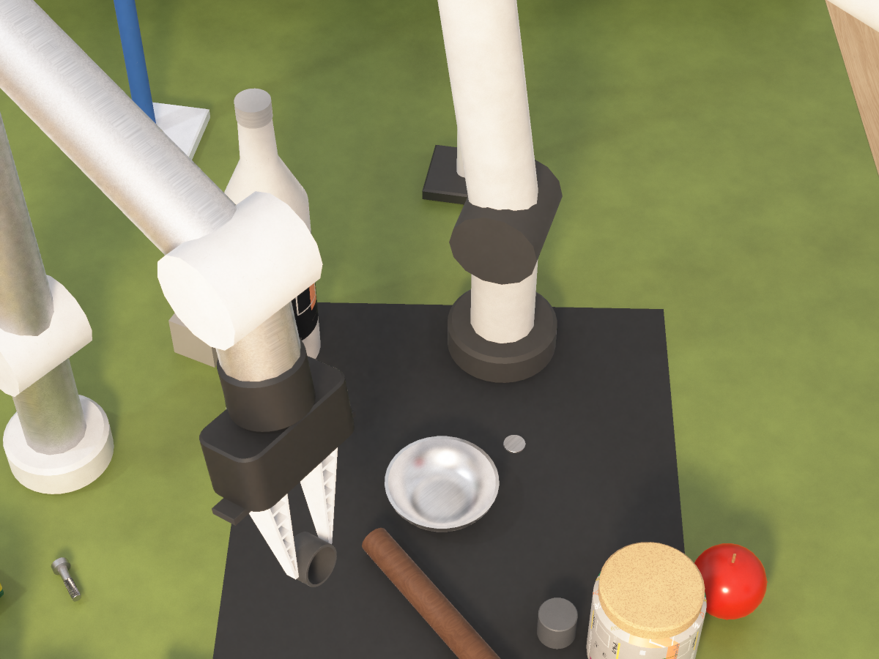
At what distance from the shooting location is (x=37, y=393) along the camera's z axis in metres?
1.344

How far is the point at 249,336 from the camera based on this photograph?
102.1 centimetres

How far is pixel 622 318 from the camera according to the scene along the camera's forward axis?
155.6cm

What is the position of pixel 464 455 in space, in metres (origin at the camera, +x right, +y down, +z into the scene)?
(0.022, 0.110, 1.424)

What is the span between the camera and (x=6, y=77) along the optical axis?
3.334ft

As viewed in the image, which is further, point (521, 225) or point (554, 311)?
point (554, 311)

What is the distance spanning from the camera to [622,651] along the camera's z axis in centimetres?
123.7

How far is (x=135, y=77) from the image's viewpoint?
1652mm

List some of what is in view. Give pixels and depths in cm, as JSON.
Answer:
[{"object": "bowl", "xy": [442, 483], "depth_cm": 142.1}, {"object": "coin", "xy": [514, 444], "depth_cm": 145.2}]

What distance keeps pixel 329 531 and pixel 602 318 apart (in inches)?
18.41

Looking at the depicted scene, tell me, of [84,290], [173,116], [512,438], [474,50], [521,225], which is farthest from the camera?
[173,116]

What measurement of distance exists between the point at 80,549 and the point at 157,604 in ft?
0.295

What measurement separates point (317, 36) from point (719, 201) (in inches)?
19.96

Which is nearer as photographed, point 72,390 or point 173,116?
point 72,390

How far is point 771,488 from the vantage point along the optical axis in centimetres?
142.3

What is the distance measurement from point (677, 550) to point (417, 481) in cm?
26.4

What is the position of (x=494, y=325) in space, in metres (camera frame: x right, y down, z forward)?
(0.050, -0.004, 1.473)

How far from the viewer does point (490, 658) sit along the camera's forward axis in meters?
1.280
